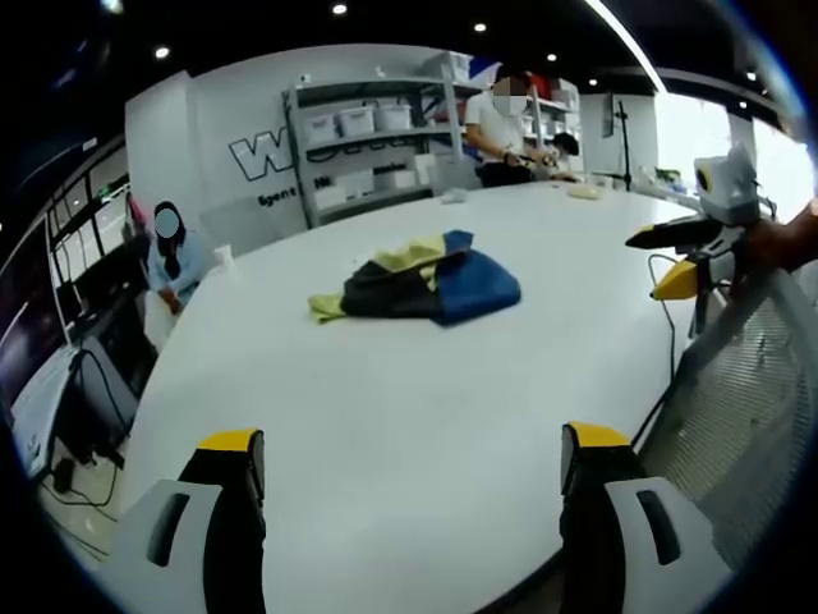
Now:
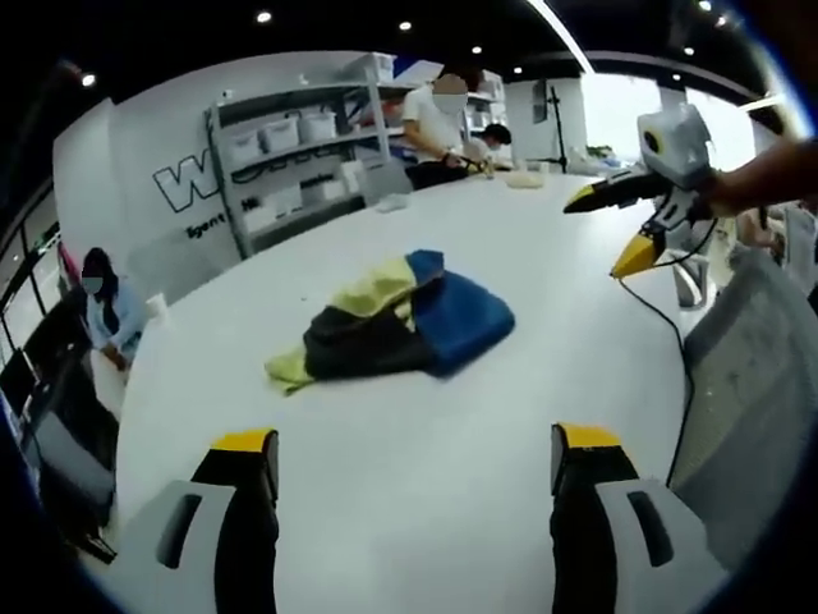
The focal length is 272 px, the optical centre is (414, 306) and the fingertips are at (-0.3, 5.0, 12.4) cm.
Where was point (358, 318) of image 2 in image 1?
[389, 271]
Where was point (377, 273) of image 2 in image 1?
[415, 241]
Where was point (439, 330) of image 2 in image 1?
[452, 291]
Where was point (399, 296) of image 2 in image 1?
[427, 261]
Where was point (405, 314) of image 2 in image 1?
[429, 275]
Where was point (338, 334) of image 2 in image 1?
[370, 281]
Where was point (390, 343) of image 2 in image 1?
[408, 293]
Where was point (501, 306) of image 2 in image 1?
[512, 282]
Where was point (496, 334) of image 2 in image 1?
[501, 303]
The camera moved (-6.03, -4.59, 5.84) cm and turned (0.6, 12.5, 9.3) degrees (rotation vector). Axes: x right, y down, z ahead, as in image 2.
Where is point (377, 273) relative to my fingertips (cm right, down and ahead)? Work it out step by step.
Match in image 1: (415, 241)
Lens distortion: small
With the camera's turn undone = (415, 241) rotated by (-0.6, -12.5, -9.3) degrees = (344, 248)
Disparity in x = 344 - 377 = -33 px
Pixels from centre = 344 - 414 = -70 px
Depth = (focal length × move right - pixels from centre × move ahead) / disparity = (272 × (-6.03) - (-70) × 5.84) / (-33) = (-1640.16 - (-408.8)) / (-33) = -1231.36 / (-33) = 37.3 cm
Right of the camera = (x - centre x) × depth / focal length = (377 - 414) × 37.3 / 272 = -5.1 cm
Down from the camera = (y - centre y) × depth / focal length = (273 - 306) × 37.3 / 272 = -4.5 cm
From the fingertips = (right, down, depth) - fingertips = (-5.1, -4.5, 37.3) - (-0.3, 5.0, 12.4) = (-4.8, -9.5, 24.9) cm
Between the fingers? no
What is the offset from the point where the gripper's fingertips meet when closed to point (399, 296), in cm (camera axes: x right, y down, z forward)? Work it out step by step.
Match in image 1: (427, 261)
Lens distortion: small
With the camera's turn undone = (427, 261) rotated by (-0.6, -12.5, -9.3) degrees = (360, 267)
Disparity in x = 360 - 399 = -39 px
Pixels from centre = 360 - 414 = -54 px
Depth = (focal length × move right - pixels from centre × move ahead) / disparity = (272 × (-6.03) - (-54) × 5.84) / (-39) = (-1640.16 - (-315.36)) / (-39) = -1324.8 / (-39) = 34.0 cm
Right of the camera = (x - centre x) × depth / focal length = (399 - 414) × 34.0 / 272 = -1.9 cm
Down from the camera = (y - centre y) × depth / focal length = (296 - 306) × 34.0 / 272 = -1.2 cm
From the fingertips = (right, down, depth) - fingertips = (-1.9, -1.2, 34.0) - (-0.3, 5.0, 12.4) = (-1.6, -6.2, 21.6) cm
Between the fingers? no
